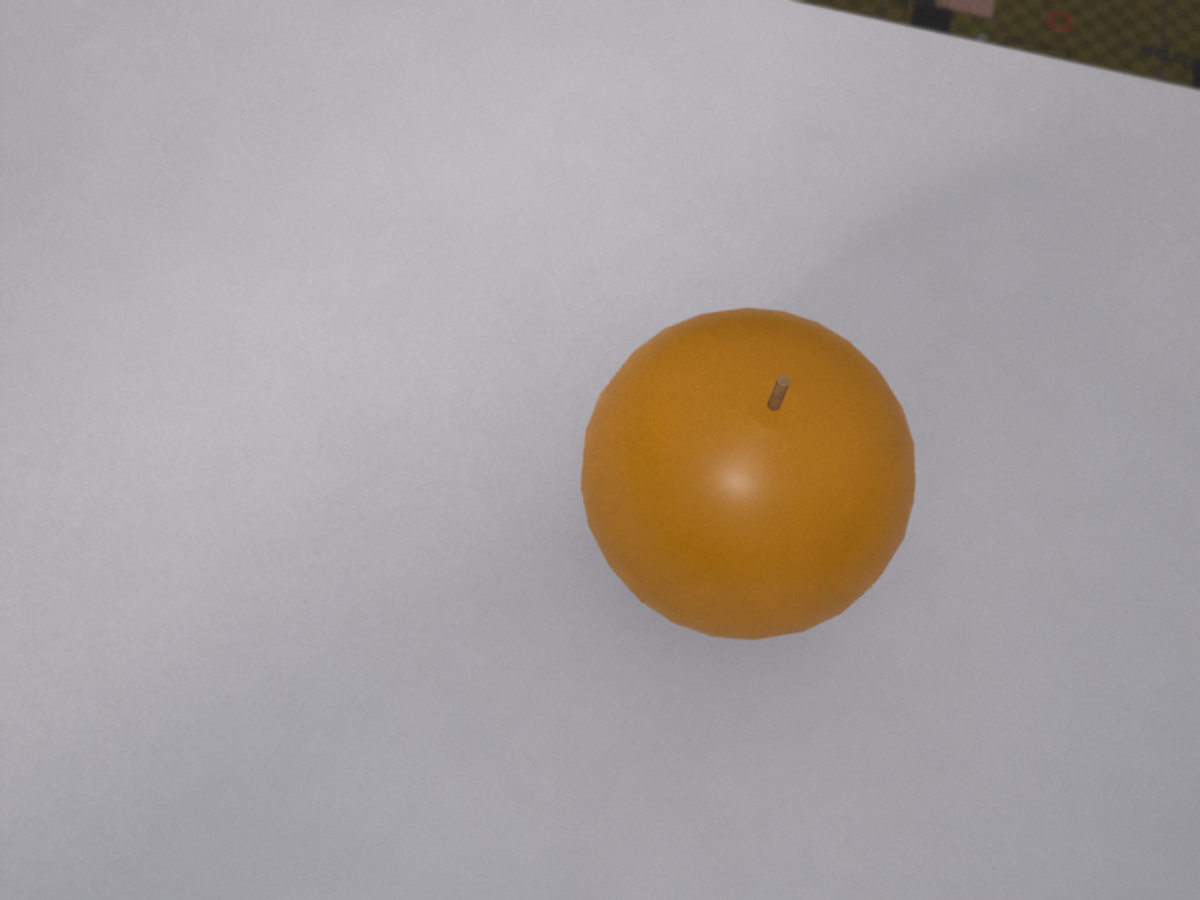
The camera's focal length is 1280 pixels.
For this image, determine the depth of the spot at pixel (x=851, y=484). (in m) 0.244
Tell me the distance between the camera and the spot at pixel (x=169, y=645). (in m) 0.284
Ranking the spot at pixel (x=903, y=1) and the spot at pixel (x=677, y=324) by distance from the camera, which comes out farther? spot at pixel (x=903, y=1)
What depth would a depth sensor at the camera report for the spot at pixel (x=839, y=416), in m? 0.246
Can you tell how far the spot at pixel (x=628, y=785) is from the camera, in m? 0.277
What's the straight distance from the spot at pixel (x=677, y=324) over to the spot at pixel (x=169, y=645), in m? 0.133
